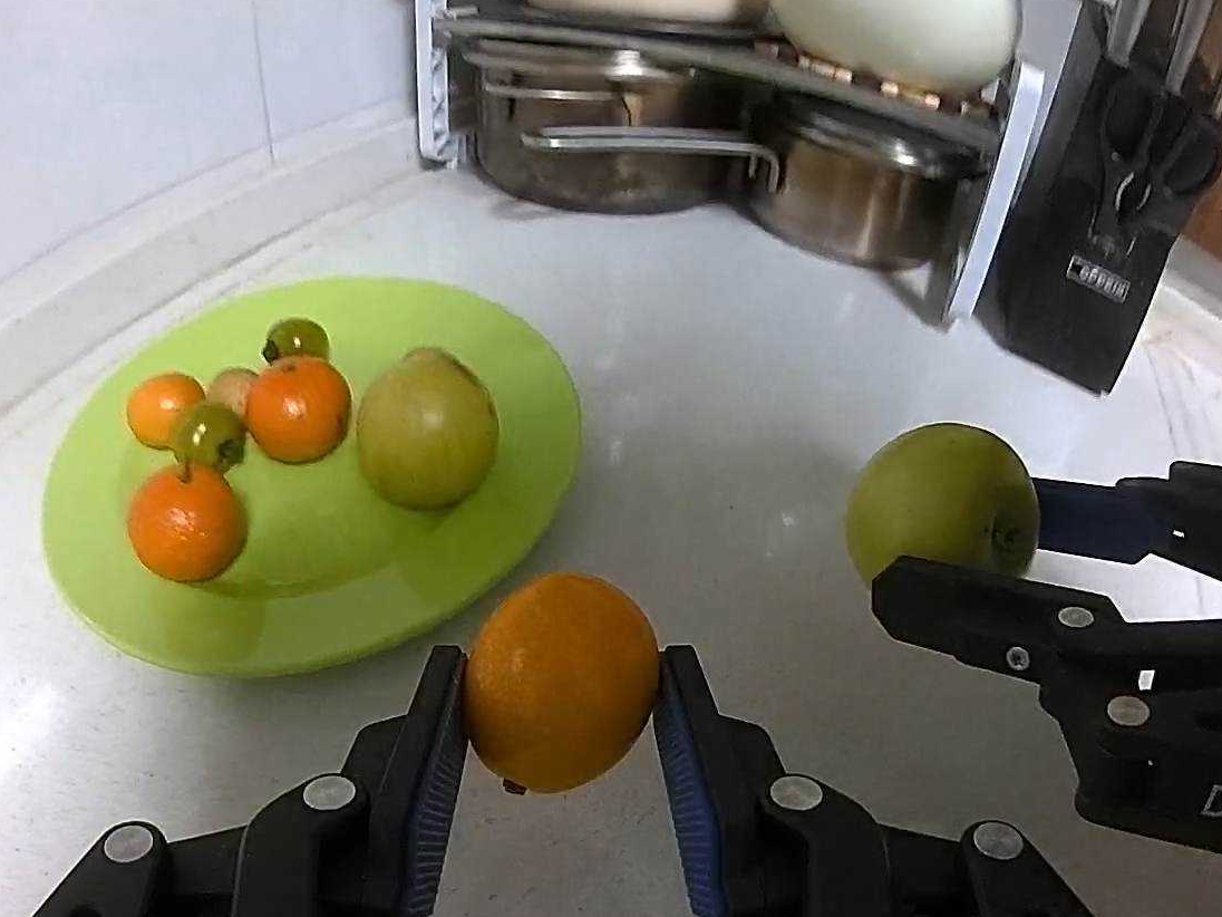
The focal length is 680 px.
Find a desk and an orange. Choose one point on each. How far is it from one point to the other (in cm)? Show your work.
Desk: pixel (793, 404), depth ≈ 30.0 cm
Orange: pixel (564, 700), depth ≈ 10.1 cm
Difference across the image ≈ 12.8 cm
Depth difference = 30.0 − 10.1 = 19.9 cm
Total distance = √(difference across the image² + depth difference²) = √(12.8² + 19.9²) = 23.7 cm
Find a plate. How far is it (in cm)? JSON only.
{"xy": [452, 597], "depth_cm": 19.9}
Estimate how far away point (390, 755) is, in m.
0.085
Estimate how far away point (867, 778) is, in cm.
17.8
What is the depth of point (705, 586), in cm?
22.8
